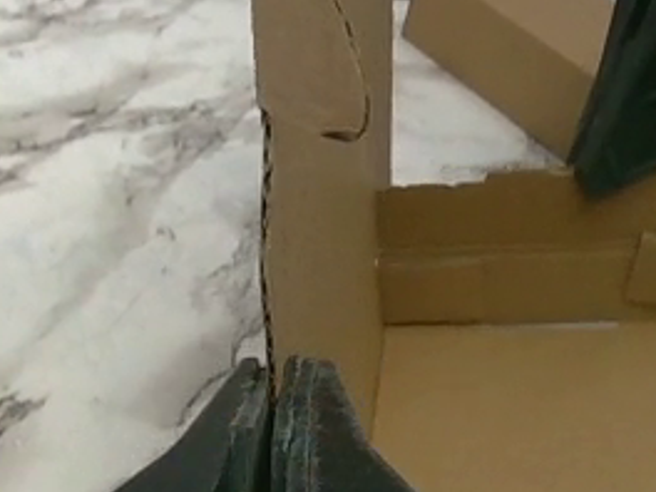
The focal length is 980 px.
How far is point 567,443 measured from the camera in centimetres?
30.2

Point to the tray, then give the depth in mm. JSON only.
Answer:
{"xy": [595, 423], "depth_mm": 309}

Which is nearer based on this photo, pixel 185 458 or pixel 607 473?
pixel 185 458

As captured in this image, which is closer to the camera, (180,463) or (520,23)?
(180,463)

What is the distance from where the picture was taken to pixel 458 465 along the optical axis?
0.977ft

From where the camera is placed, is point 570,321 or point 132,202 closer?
point 570,321

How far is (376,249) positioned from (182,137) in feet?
0.486

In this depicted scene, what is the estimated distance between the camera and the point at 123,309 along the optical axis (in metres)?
0.368

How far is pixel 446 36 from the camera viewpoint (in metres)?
0.566

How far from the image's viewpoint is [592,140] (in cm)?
33.1

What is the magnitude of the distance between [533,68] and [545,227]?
19.8 cm

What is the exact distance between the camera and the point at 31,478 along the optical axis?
0.995 feet

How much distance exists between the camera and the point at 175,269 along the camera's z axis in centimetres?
39.2

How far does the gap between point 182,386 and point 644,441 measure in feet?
0.515

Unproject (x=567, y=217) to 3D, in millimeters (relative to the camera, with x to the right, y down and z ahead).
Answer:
(85, -10, 347)

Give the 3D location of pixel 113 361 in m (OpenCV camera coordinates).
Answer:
(-0.077, 0.041, 0.347)

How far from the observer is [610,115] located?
1.071 ft

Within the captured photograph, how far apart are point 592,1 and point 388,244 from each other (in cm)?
28.3
